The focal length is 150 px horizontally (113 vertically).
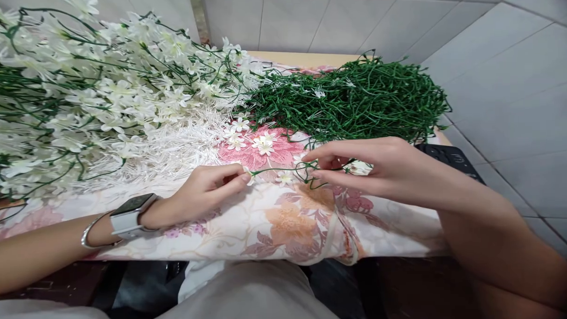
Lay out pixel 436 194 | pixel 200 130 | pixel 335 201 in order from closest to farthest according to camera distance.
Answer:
pixel 436 194, pixel 200 130, pixel 335 201

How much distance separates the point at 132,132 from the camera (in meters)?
0.158

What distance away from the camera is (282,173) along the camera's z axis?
226mm

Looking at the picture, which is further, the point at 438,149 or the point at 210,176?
the point at 438,149

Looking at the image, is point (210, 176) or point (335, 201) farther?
point (335, 201)

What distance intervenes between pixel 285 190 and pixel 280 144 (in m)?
0.101

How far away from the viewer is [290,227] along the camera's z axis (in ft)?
0.670

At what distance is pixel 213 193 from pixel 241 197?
7.2cm

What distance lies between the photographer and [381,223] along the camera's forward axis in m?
0.247

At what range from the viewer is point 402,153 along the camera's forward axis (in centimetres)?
13.3

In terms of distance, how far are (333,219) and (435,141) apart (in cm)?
29.8

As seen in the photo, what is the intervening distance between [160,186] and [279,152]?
19.8cm

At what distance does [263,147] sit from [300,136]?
0.081m

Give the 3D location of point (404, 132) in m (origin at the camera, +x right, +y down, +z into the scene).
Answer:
(0.188, -0.059, 0.289)

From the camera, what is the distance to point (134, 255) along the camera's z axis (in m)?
0.142

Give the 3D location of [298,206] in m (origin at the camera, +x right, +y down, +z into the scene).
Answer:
(0.019, 0.087, 0.221)

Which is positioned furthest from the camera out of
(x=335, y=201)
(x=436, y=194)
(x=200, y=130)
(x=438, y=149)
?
(x=438, y=149)

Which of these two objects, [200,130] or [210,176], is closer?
[210,176]

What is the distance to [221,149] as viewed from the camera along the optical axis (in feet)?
0.753

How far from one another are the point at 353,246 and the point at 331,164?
14.5 centimetres

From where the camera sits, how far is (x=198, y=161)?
8.13 inches

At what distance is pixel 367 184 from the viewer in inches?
5.77

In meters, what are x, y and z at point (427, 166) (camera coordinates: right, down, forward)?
(0.098, 0.006, 0.132)
